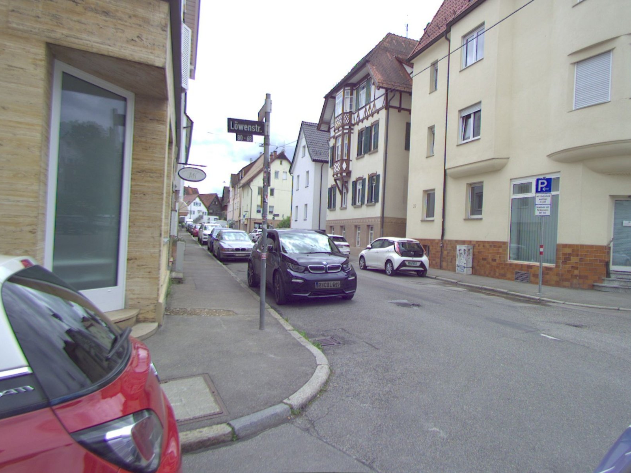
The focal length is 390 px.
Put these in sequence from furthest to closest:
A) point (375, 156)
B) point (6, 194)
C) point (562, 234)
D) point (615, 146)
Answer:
1. point (375, 156)
2. point (562, 234)
3. point (615, 146)
4. point (6, 194)

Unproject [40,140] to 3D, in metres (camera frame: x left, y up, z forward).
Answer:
(2.79, 0.95, 4.07)

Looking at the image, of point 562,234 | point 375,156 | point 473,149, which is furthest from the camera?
point 375,156

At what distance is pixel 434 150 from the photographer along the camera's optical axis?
1846 centimetres

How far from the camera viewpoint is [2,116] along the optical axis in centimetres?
394

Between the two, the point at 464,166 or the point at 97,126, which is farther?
the point at 464,166

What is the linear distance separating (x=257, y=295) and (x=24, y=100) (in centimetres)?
624

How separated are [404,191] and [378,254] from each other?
9.02m

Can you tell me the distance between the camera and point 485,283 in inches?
504

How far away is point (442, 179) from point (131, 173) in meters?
14.9

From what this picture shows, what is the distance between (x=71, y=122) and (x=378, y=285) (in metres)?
8.44

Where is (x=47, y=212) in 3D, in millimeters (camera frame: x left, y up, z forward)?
(2949, 260, 4412)

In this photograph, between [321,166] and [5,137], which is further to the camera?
[321,166]

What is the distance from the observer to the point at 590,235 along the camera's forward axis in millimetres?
11280

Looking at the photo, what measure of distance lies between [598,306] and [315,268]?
6.88 m

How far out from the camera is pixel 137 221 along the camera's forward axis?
18.1ft

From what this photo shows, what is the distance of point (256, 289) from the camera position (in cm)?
1032

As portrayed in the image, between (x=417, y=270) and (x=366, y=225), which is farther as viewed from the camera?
(x=366, y=225)

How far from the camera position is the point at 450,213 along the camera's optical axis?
17113mm

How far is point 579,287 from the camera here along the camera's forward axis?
11372 millimetres

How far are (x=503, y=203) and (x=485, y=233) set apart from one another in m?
1.34

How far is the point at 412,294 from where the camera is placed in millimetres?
9698

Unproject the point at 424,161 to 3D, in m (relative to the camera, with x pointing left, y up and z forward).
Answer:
(-5.37, 3.59, 19.10)
